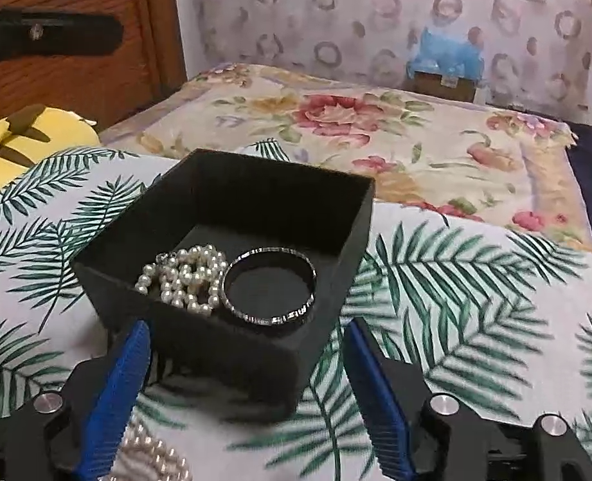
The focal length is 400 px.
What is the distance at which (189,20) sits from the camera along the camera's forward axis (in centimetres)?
197.9

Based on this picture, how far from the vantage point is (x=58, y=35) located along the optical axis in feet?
0.341

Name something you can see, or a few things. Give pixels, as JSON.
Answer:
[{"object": "pearl necklace", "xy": [184, 283]}, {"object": "black box", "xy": [313, 341]}, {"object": "bangle", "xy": [271, 286]}]

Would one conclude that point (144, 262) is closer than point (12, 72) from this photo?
Yes

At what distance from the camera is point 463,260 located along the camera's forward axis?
0.253 meters

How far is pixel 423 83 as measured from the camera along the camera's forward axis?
1662 millimetres

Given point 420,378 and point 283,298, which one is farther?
point 283,298

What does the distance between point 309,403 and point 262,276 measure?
88 millimetres

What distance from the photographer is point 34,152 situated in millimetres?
589

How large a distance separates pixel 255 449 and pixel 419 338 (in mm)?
105

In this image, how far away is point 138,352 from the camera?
4.04 inches

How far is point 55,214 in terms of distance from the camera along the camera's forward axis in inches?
12.12

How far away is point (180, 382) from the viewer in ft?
0.623

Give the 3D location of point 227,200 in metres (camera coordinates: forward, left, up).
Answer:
(0.270, 0.047, 0.028)

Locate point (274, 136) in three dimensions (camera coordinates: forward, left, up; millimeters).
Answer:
(1013, 54, 271)

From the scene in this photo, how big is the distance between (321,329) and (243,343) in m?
0.041

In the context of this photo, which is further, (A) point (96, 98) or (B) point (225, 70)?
(B) point (225, 70)

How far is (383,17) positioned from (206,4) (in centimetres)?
99.5
